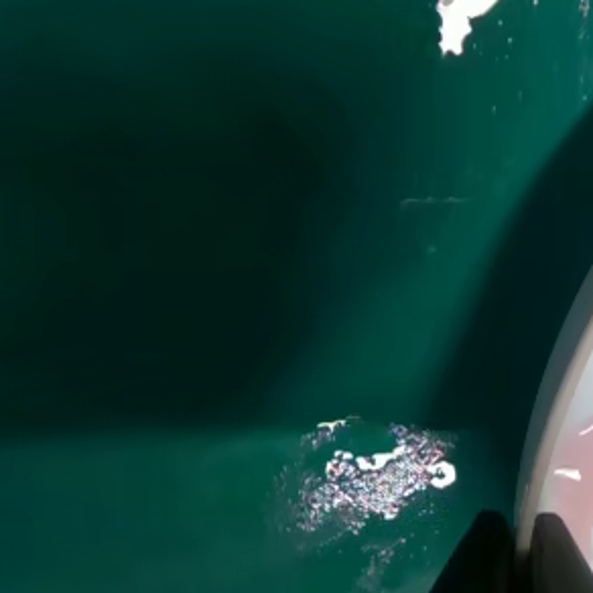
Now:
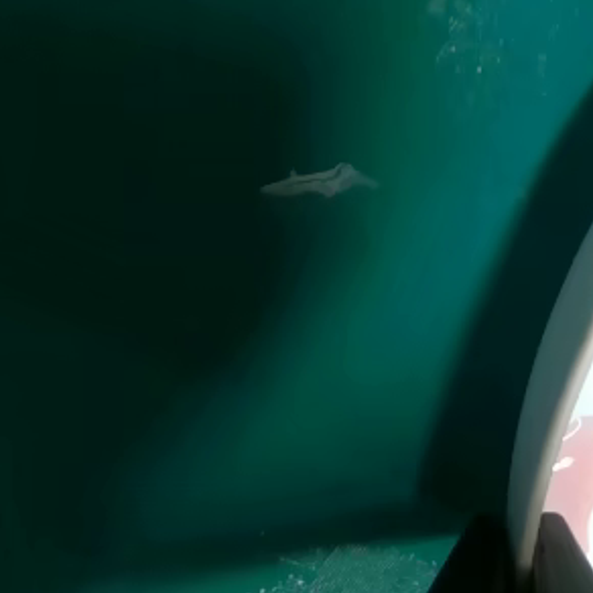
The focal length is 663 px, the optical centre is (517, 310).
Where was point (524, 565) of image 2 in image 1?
on the gripper
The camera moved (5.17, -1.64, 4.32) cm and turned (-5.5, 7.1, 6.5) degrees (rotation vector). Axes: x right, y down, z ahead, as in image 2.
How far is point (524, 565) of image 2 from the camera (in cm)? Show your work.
In image 1: it moves with the camera, so can't triangulate
Depth by eye ≈ 8.2 cm
